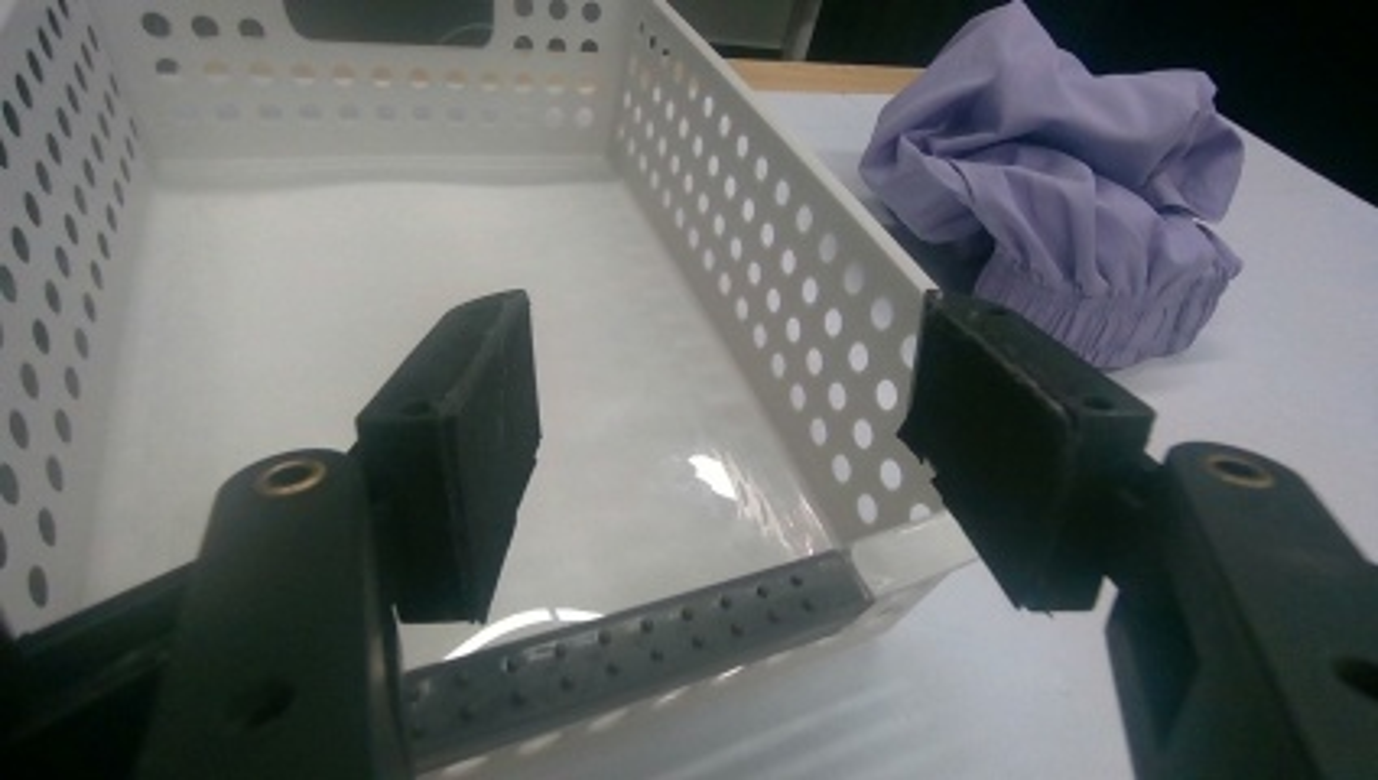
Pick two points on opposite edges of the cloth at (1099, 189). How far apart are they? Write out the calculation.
Physical size: about 17.5 cm
Opposite edges: (914, 81), (1240, 271)
Size in the image = sqrt((1240 - 914)^2 + (271 - 81)^2) = 377 px
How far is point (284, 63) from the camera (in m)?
0.28
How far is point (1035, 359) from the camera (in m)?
0.09
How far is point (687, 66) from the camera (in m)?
0.27
